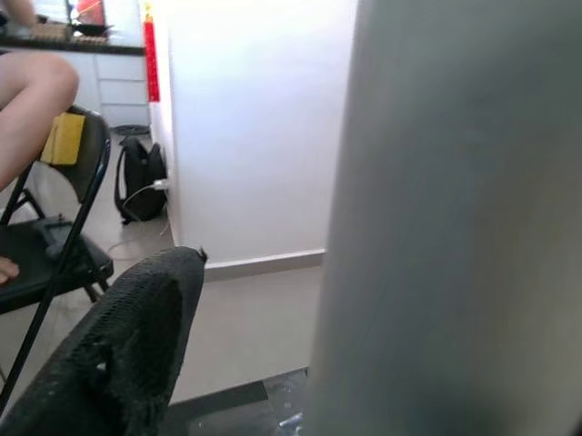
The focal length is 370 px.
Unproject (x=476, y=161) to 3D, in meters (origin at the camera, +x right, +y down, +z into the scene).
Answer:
(0.041, -0.012, 0.080)

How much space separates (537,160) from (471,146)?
1.4cm

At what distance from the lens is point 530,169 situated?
0.264 ft

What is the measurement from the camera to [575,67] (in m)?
0.07

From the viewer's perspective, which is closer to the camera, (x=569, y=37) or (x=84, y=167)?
(x=569, y=37)

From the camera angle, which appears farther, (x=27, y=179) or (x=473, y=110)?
(x=27, y=179)

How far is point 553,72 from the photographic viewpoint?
0.245 ft

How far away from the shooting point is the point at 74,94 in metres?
0.84

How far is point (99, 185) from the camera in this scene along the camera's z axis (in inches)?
30.24

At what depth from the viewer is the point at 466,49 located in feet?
0.27

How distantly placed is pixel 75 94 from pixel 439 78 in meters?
0.96

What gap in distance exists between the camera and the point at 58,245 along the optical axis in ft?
2.66

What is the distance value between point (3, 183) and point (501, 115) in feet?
3.11

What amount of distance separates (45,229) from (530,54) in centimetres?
99.4

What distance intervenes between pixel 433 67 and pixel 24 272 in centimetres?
91.4

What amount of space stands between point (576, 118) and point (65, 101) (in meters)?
0.96

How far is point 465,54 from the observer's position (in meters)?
0.08

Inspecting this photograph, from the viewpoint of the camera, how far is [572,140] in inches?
2.96

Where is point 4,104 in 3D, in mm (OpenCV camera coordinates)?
(-634, -246, 810)

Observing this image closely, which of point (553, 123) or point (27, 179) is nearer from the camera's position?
point (553, 123)

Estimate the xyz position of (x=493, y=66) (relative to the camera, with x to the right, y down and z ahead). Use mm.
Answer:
(44, -32, 78)
